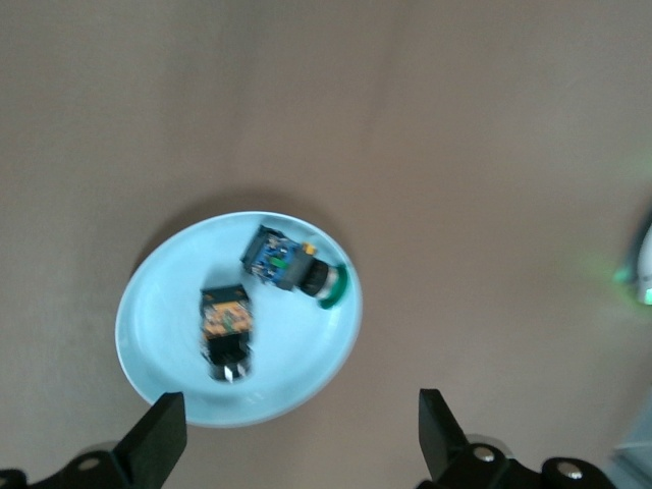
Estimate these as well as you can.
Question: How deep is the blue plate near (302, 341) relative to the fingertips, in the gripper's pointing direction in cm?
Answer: 18.3 cm

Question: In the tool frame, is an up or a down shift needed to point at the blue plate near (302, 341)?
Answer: down

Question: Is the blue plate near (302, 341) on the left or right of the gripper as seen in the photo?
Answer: left

